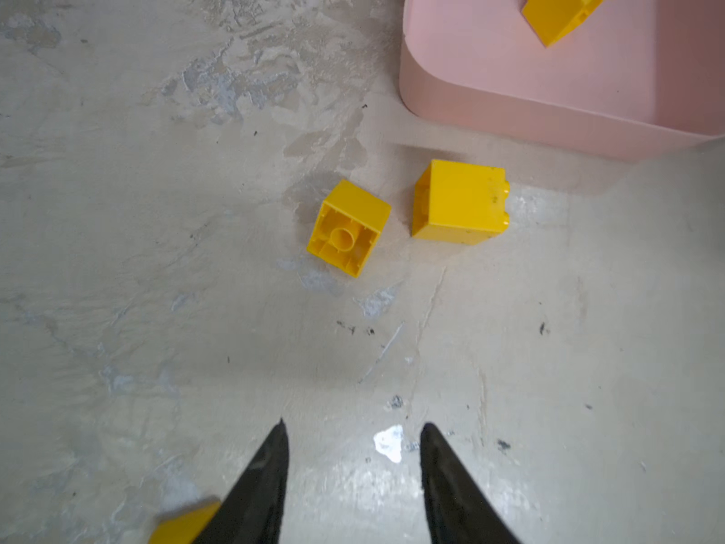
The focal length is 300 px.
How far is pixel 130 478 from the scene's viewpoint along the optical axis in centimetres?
15.2

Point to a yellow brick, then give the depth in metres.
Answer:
(349,228), 0.153 metres

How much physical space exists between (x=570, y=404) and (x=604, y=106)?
17.6 cm

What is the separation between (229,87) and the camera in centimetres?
17.7

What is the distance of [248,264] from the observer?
168 millimetres

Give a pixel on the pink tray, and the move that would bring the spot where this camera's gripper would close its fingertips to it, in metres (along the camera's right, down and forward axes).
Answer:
[548, 127], offset (0.107, -0.123, 0.075)

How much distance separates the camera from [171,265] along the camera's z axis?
0.164 m

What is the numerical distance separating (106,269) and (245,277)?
0.074 metres

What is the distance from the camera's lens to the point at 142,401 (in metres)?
0.156

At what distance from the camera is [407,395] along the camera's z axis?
0.170 meters

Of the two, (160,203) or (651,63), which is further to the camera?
(651,63)

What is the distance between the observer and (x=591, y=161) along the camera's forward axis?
7.72 inches

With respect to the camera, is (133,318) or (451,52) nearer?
(133,318)

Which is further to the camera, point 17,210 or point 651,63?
point 651,63

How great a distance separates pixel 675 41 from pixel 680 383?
19.9cm

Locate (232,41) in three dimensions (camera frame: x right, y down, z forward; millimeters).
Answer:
(-80, -132, 180)

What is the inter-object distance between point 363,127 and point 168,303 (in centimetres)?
14.5

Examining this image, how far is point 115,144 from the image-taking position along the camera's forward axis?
167mm

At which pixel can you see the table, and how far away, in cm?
(124, 236), 16.3 cm

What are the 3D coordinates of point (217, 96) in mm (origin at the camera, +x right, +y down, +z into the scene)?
(-87, -98, 176)
